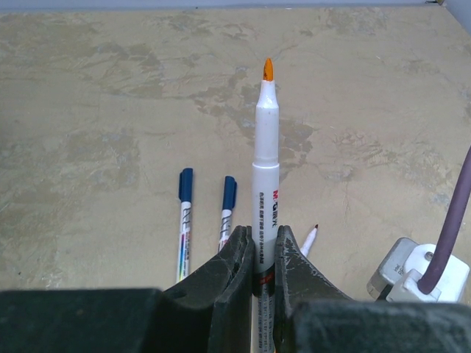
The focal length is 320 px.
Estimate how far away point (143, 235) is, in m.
0.32
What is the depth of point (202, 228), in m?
0.34
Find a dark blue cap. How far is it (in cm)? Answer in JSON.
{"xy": [186, 173], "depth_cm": 35.3}
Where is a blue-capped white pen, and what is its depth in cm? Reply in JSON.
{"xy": [229, 190], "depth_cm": 35.6}
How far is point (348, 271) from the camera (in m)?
0.35
